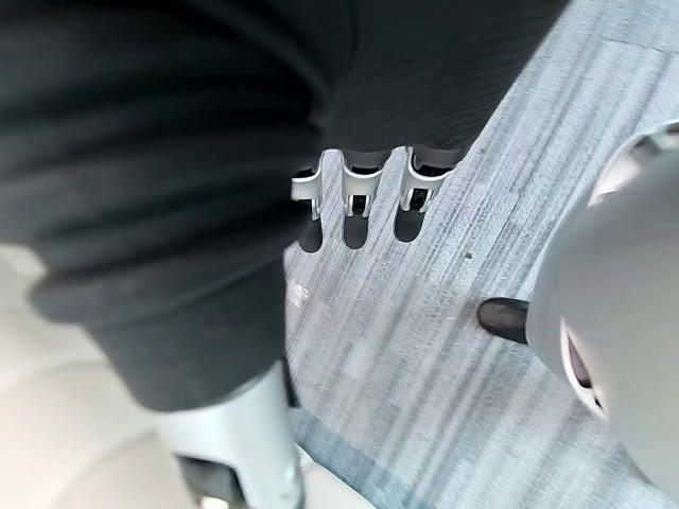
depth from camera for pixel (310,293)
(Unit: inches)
The depth is 26.5 inches.
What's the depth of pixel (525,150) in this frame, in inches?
The depth is 20.8 inches.
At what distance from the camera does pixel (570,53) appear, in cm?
It's 50.9 centimeters away.
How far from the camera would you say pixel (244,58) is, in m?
Depth: 0.044 meters.
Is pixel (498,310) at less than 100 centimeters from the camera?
yes
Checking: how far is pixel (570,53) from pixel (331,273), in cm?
They're about 54.2 centimeters apart.
